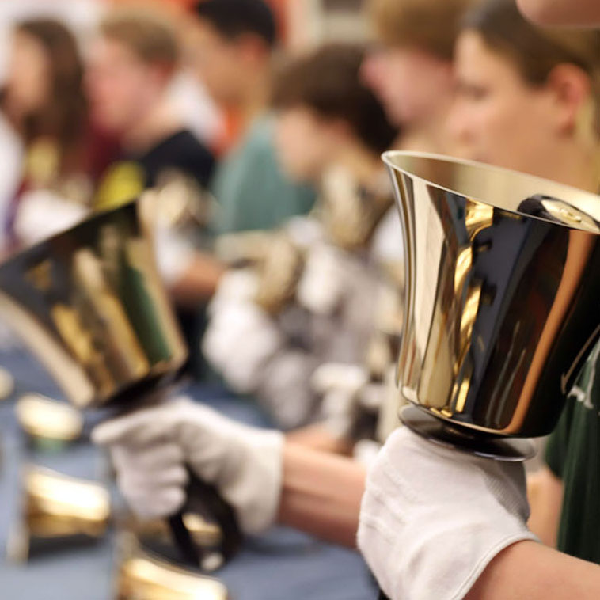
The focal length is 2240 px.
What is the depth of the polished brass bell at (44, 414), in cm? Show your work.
Endpoints: (14, 408), (82, 429)
Real span ≈ 7.5 cm
Span in the image = √((82 − 14)² + (429 − 408)²) = 71 px
Distance = focal length × real span ÷ span in the image = 2240 × 7.5 ÷ 71 = 236.6 cm
